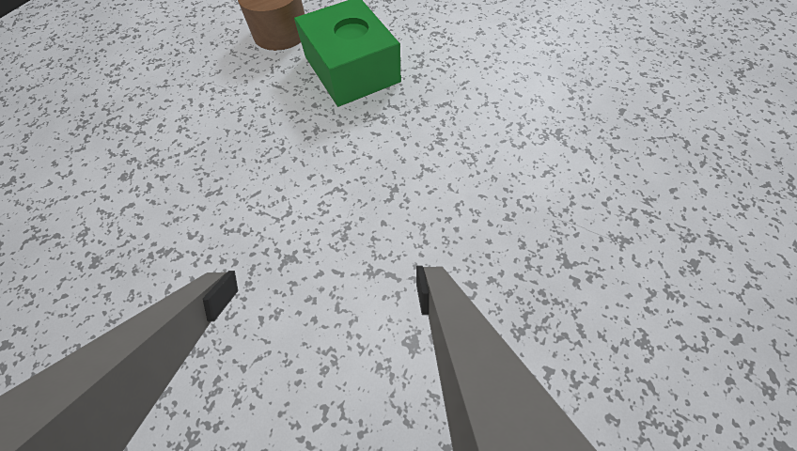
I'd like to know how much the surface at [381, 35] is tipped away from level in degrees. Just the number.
0

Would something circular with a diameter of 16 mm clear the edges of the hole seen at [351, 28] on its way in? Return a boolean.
true

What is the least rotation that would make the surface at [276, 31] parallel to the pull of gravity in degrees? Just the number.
0

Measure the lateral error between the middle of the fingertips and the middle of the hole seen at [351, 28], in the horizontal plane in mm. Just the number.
182

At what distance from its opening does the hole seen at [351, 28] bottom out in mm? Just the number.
4

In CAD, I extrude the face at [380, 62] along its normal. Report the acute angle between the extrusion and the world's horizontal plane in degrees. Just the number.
0

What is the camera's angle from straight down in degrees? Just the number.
28

